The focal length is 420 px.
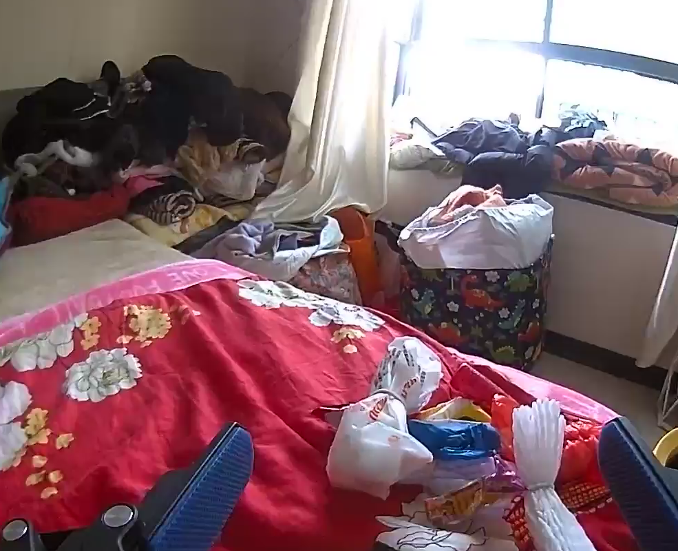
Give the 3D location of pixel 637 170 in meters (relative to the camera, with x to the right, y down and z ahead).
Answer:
(1.040, -0.408, 1.209)

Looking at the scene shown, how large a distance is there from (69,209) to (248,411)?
1.297m

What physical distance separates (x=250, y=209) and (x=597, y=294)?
1436mm

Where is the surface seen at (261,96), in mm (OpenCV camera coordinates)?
(-417, -901, 1993)

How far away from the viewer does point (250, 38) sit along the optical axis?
235.0 cm

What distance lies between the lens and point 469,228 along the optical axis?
1.202 meters

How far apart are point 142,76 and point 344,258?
3.941ft

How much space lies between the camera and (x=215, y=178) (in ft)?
5.579

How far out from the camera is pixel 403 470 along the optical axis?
0.837ft

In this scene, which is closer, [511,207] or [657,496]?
[657,496]

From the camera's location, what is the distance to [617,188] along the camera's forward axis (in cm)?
126.1

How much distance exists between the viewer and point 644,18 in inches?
58.75

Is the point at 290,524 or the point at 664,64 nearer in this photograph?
the point at 290,524

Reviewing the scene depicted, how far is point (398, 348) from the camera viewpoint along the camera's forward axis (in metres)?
0.366

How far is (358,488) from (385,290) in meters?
1.591

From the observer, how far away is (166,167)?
61.90 inches

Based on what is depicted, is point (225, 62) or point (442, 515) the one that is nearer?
point (442, 515)

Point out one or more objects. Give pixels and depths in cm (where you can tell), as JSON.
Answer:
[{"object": "small orange wrapper", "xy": [456, 503], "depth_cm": 26.8}, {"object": "blue wrapper", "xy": [456, 437], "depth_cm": 31.0}, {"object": "red floral bedspread", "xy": [160, 426], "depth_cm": 35.4}, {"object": "white foam net", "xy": [542, 481]}, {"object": "white plastic bag", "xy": [383, 437], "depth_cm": 26.7}]
